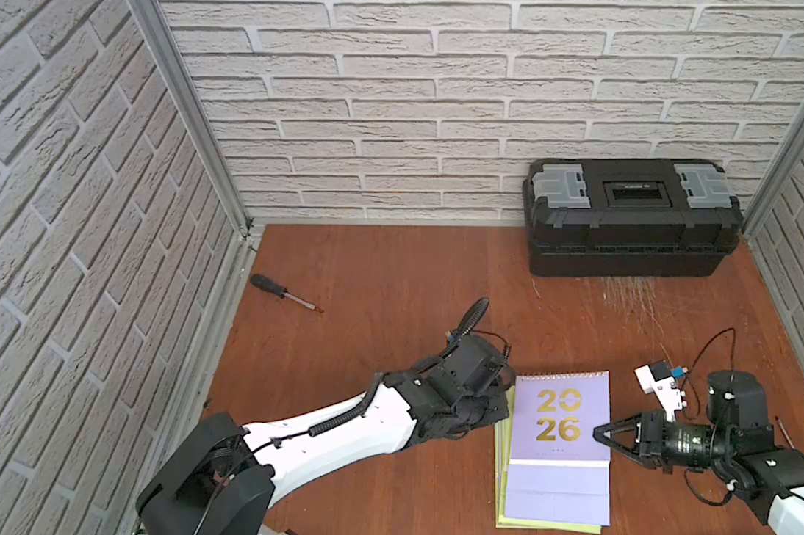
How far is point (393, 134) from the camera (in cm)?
109.8
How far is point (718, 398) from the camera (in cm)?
66.0
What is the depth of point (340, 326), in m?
1.059
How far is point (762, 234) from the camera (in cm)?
124.4
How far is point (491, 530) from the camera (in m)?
0.822
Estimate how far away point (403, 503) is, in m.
0.845
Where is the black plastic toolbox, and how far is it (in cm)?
(586, 217), 101.5 cm
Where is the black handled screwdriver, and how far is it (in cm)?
(259, 280), 111.0 cm
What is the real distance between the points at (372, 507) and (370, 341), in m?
0.309
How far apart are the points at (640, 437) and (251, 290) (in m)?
0.815
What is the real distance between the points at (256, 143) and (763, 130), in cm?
104.9
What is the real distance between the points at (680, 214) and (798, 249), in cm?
29.8
